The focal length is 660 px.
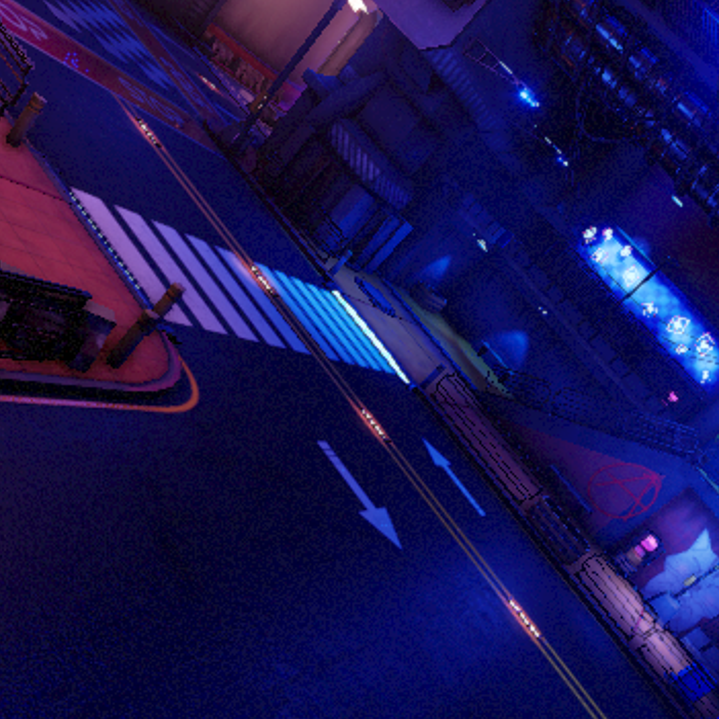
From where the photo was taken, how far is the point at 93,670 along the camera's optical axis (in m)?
6.67

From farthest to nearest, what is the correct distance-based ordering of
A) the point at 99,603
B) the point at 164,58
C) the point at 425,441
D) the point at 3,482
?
the point at 164,58 → the point at 425,441 → the point at 3,482 → the point at 99,603

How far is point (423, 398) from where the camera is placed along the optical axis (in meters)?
21.9

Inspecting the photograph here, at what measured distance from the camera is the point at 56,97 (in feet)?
61.6

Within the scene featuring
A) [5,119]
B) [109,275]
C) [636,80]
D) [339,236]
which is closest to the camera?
[109,275]

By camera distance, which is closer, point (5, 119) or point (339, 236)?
point (5, 119)

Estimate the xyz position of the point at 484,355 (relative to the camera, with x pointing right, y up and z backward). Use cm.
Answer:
(667, 7, -3436)

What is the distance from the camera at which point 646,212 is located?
1496 inches

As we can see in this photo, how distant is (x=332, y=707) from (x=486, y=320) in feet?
91.9

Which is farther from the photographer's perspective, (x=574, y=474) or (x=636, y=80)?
(x=574, y=474)

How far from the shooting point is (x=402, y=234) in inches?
1130

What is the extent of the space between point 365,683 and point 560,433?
18375 mm

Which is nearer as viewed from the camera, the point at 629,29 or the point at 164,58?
the point at 629,29

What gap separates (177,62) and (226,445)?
87.6ft

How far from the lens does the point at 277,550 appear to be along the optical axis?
1027 centimetres

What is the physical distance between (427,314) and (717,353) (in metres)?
16.6

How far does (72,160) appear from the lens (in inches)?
648

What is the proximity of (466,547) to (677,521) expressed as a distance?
12.4 m

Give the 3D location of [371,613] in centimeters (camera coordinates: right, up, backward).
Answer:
(21, -430, -1060)

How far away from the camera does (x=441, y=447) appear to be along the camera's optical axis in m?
19.8

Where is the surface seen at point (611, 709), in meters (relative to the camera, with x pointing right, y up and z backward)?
(6.08, -8.49, -14.05)

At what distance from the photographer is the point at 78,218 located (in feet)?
45.9

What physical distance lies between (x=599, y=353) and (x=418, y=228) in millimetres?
10548
